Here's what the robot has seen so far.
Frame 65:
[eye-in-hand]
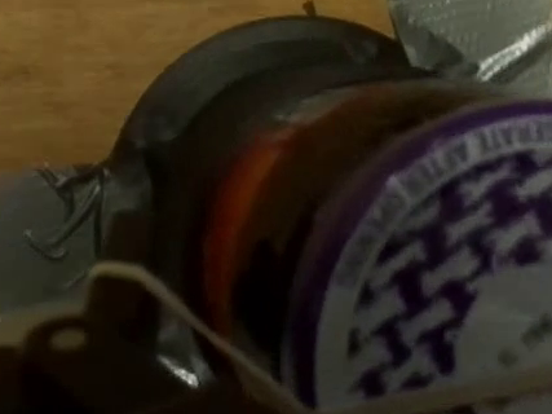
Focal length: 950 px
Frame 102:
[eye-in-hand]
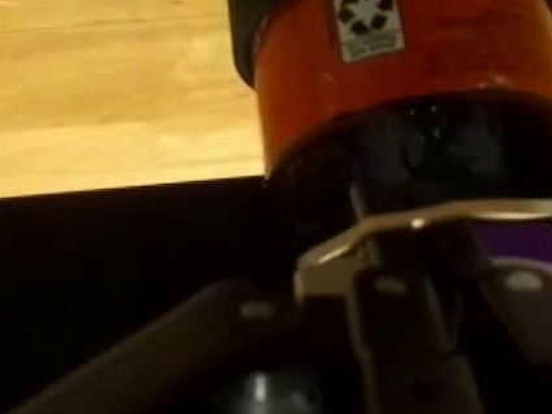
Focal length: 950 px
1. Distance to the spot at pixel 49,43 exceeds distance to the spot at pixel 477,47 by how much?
It's 16.4 centimetres farther away.
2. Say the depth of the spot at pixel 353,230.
15.5 centimetres.
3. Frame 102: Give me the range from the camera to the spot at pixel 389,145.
Somewhere near 17.1 centimetres.
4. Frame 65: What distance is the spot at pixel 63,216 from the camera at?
Around 24.4 centimetres.
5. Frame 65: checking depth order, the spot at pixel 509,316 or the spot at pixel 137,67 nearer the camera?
It looks like the spot at pixel 509,316 is nearer.
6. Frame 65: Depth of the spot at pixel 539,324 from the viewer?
It's 13.7 centimetres away.
